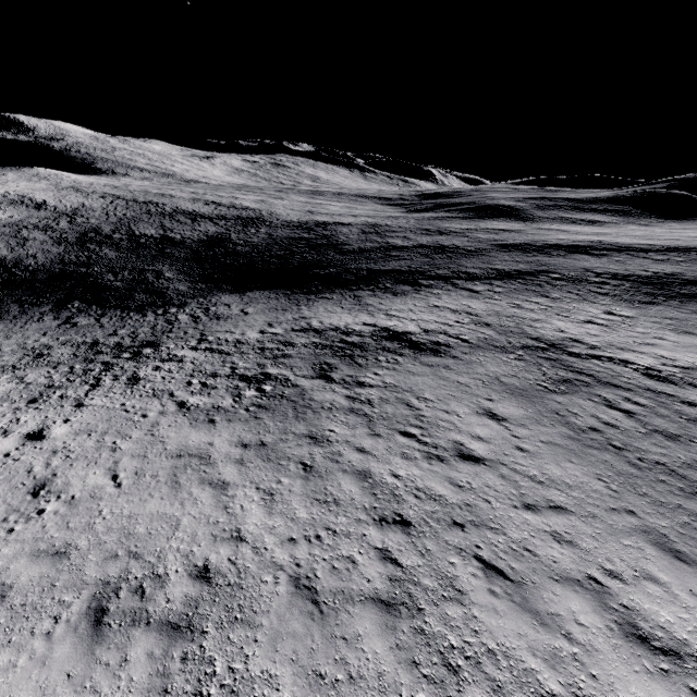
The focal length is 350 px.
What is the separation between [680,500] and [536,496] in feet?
12.0

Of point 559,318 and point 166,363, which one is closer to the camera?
point 166,363

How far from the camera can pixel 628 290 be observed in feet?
98.3

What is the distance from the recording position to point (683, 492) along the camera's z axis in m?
9.51

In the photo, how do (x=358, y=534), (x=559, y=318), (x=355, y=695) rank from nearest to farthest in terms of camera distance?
(x=355, y=695)
(x=358, y=534)
(x=559, y=318)

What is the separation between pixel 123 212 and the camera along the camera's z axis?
75.3 m

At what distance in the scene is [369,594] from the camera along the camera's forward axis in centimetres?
716

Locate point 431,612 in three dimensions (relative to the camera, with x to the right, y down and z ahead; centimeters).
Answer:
(162, 514, 678)

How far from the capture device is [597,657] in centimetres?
600

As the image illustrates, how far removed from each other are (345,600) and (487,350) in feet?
52.7

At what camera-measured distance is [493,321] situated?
24.6 m

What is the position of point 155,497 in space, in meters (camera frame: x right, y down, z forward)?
(-5.67, 4.36, 10.23)

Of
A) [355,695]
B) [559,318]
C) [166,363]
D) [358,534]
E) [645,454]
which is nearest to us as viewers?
[355,695]

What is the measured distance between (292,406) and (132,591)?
28.4 ft

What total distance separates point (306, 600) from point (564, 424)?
1081 centimetres

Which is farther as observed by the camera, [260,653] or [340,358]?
[340,358]

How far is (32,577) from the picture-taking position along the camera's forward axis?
7801mm

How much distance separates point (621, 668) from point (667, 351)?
61.2 ft

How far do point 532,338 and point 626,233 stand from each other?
53.2m

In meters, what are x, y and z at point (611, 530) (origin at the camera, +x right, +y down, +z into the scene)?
(6.38, 4.42, 8.45)

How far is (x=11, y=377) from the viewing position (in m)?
22.9

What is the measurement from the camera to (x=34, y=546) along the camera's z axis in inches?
341

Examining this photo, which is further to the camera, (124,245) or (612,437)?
(124,245)
